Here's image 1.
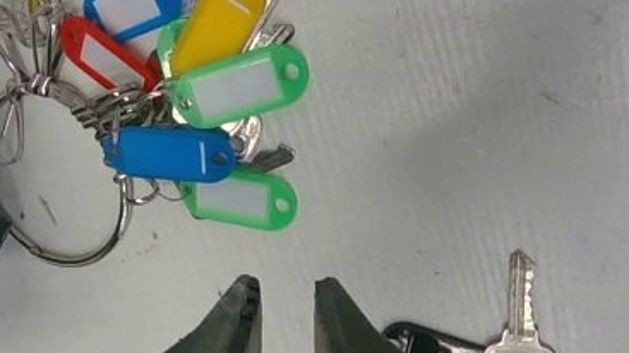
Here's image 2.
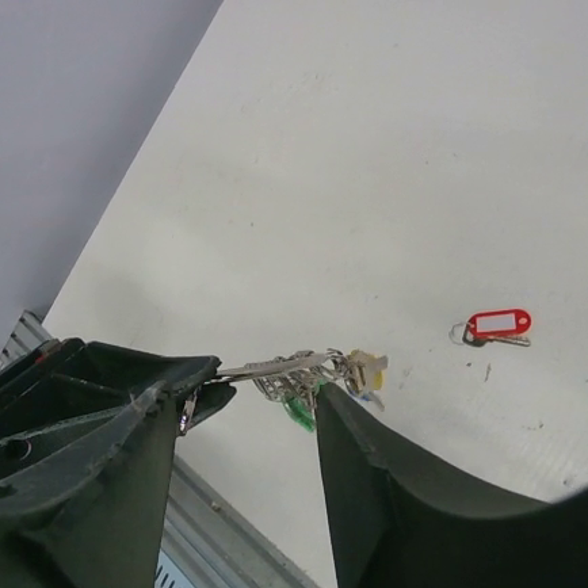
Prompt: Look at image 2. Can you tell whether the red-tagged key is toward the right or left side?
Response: Right

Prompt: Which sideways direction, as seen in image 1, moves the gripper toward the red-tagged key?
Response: Left

